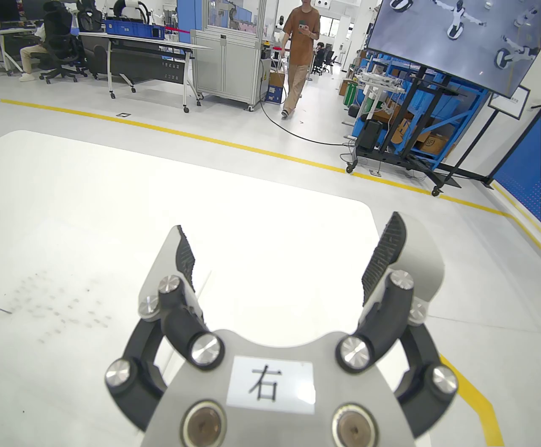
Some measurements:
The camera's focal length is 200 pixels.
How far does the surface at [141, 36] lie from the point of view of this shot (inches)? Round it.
Around 85 in.
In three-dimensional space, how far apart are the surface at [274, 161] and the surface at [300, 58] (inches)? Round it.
69 in or so.
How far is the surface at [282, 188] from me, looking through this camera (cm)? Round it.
49 cm from the camera.
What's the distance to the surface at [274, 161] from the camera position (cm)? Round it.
Around 203 cm.
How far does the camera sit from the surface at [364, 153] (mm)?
About 2167 mm.
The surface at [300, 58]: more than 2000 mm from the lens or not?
Yes
